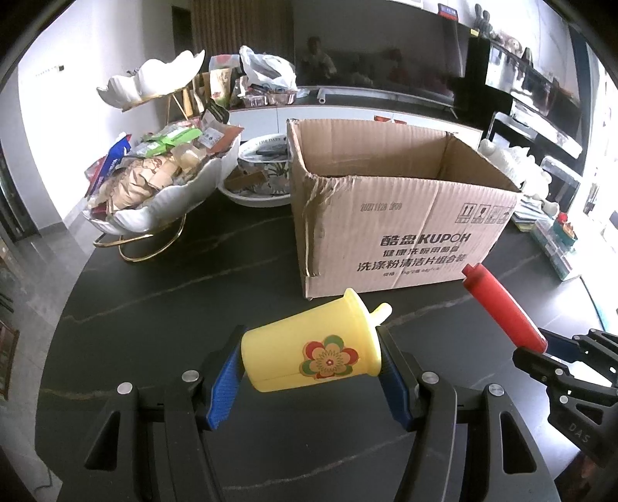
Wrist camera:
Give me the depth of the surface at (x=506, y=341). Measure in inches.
It's 8.6 inches away.
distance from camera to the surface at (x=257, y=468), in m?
I'd estimate 0.151 meters.
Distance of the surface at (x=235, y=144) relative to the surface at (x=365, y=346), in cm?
Just about 30.1 centimeters.
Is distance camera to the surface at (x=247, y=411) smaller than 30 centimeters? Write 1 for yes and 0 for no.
1
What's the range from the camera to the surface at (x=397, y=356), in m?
I'd say 0.087 meters.
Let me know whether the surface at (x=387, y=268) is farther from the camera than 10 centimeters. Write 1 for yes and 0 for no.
1
